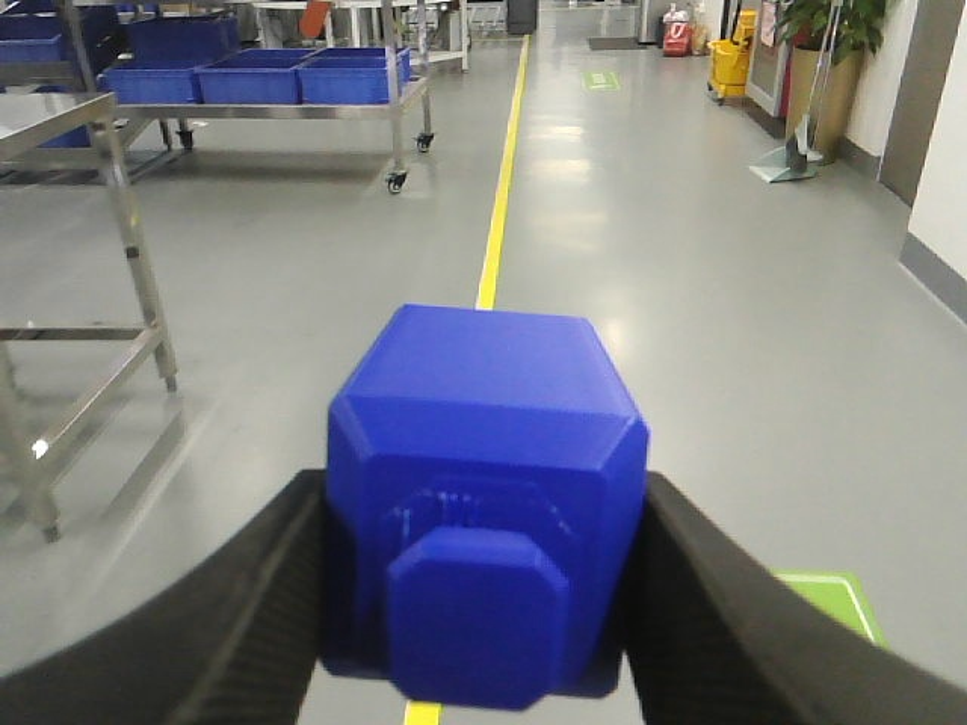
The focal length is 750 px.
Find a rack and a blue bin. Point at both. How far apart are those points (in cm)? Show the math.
Rack: pixel (35, 117), depth: about 149.2 cm
Blue bin: pixel (488, 431), depth: about 10.3 cm
Difference across the image: about 100.0 cm
Depth difference = 149.2 - 10.3 = 138.9 cm
Straight-line distance = sqrt(difference across the image^2 + depth difference^2) = sqrt(100.0^2 + 138.9^2) = 171.2 cm
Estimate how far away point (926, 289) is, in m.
2.46
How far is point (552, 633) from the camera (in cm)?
9.6
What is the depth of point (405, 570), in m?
0.09
